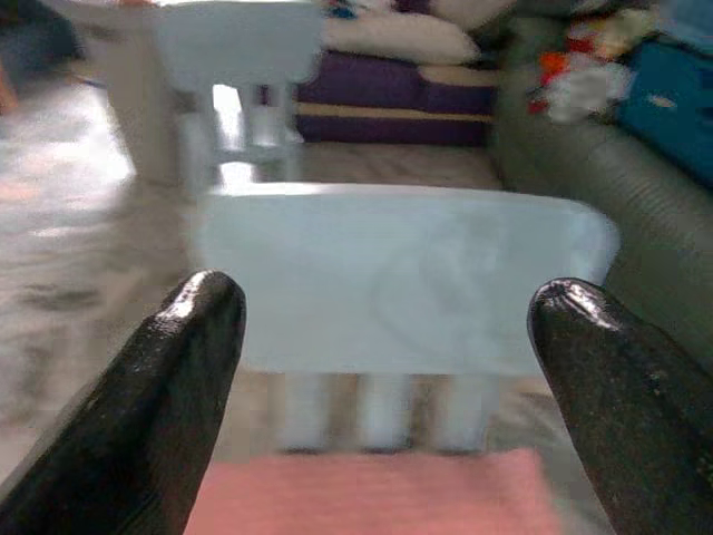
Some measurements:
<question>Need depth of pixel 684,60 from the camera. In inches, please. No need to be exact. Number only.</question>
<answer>35</answer>
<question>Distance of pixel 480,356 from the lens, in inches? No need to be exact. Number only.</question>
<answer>18</answer>
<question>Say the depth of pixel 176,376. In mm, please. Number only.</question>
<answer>67</answer>
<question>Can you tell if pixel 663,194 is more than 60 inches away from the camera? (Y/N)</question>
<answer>N.</answer>
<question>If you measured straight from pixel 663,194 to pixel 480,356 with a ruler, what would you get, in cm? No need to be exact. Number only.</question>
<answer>67</answer>
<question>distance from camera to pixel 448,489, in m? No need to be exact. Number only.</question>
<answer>0.47</answer>
